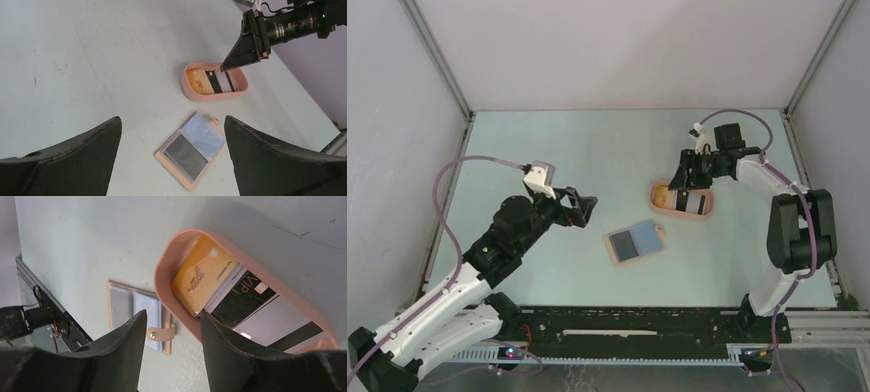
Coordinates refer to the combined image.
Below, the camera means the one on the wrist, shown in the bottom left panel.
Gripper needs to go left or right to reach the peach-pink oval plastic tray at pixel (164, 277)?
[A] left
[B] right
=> [A] left
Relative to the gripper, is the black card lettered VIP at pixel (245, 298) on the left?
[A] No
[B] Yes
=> [A] No
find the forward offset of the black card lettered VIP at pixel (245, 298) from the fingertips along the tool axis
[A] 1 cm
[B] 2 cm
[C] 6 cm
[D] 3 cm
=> [D] 3 cm
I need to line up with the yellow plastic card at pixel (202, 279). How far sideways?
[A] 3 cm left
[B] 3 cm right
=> [B] 3 cm right
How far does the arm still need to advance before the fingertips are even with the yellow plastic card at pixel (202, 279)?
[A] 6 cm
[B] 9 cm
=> [A] 6 cm
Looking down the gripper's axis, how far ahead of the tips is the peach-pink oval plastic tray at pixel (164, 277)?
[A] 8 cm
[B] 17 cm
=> [A] 8 cm
